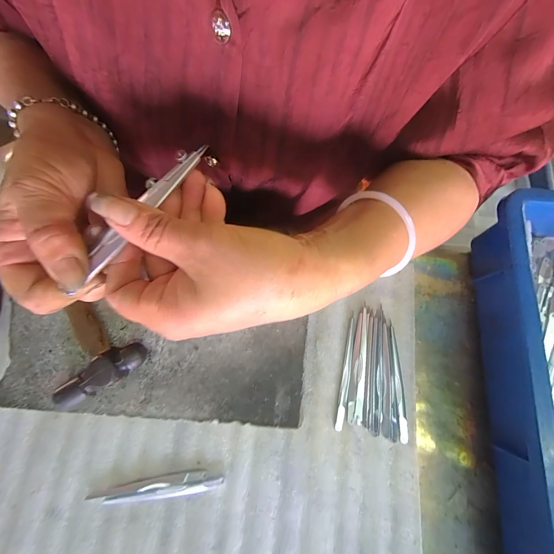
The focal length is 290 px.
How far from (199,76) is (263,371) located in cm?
20.8

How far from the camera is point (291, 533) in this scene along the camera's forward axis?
0.798 feet

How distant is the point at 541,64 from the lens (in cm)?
16.4

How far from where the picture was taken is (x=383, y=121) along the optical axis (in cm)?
21.0

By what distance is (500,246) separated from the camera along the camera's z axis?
0.819 feet

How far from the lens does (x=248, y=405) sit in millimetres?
215

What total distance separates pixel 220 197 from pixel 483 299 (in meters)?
0.26

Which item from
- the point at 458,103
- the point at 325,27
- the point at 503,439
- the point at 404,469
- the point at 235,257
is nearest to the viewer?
the point at 235,257

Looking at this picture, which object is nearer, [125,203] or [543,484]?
[125,203]

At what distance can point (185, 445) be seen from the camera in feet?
0.84

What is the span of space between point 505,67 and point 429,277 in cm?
18.7

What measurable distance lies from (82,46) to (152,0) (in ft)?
0.17

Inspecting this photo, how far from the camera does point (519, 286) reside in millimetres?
226

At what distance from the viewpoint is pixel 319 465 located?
256 mm

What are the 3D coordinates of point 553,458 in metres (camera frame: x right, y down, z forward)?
(0.187, 0.123, 0.194)

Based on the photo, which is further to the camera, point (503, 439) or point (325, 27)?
point (503, 439)

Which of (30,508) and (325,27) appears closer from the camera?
(325,27)

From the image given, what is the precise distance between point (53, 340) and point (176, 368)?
0.10 metres

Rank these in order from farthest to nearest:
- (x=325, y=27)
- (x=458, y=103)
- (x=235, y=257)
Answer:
1. (x=458, y=103)
2. (x=325, y=27)
3. (x=235, y=257)

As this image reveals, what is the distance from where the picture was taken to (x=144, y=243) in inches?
5.76

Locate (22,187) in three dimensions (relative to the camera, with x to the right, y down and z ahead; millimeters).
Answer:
(-127, -45, 143)

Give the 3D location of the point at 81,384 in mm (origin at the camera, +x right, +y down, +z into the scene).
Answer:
(-136, 74, 199)

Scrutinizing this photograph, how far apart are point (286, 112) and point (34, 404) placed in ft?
0.91
